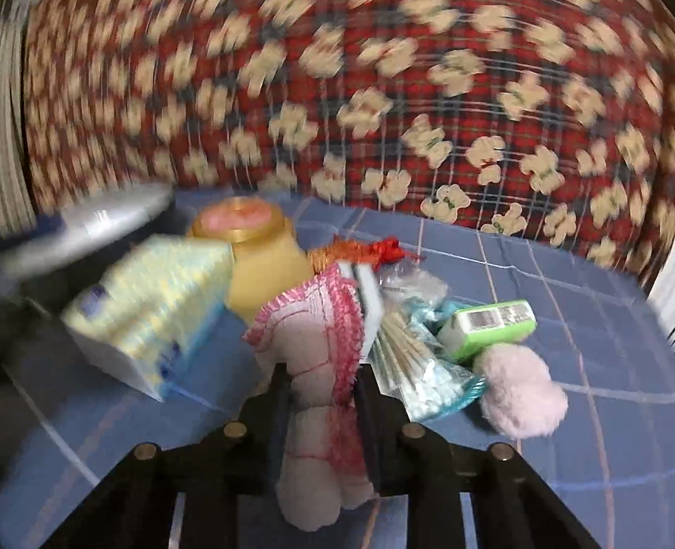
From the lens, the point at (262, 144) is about 44 centimeters away.
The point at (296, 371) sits 12 centimeters from the camera.
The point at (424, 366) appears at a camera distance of 18 centimeters.
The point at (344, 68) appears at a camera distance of 35 centimeters.
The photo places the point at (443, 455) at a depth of 6 centimeters.
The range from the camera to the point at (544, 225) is 40 centimeters.
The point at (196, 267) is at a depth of 22 centimeters.
